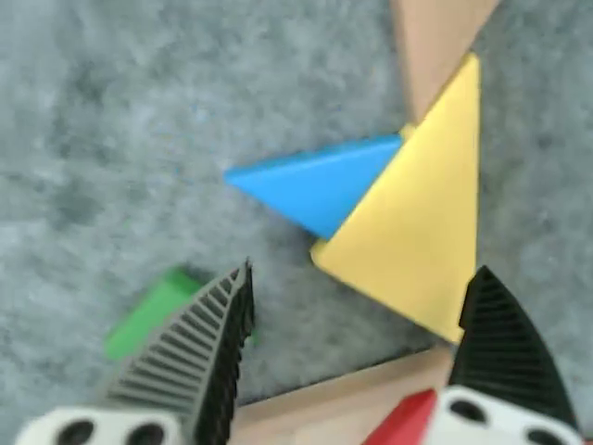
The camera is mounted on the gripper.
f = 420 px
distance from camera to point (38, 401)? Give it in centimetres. 15.7
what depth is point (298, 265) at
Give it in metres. 0.137
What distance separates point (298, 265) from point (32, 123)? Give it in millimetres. 87
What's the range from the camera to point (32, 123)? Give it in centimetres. 11.7
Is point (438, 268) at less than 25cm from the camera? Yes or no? Yes
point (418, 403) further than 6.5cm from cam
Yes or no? Yes
